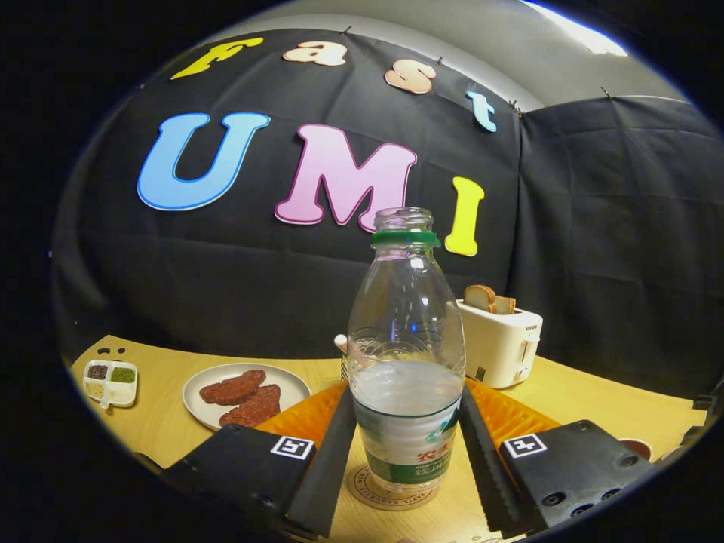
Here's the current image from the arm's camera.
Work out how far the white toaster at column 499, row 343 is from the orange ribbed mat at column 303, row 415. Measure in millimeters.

377

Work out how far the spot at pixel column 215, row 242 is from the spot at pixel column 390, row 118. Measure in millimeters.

601

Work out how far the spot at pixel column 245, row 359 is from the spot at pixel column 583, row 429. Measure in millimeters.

568

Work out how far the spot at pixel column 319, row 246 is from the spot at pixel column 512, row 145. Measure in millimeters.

1052

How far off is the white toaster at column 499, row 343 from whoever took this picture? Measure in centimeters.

35.9

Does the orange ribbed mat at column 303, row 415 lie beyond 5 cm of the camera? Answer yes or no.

Yes

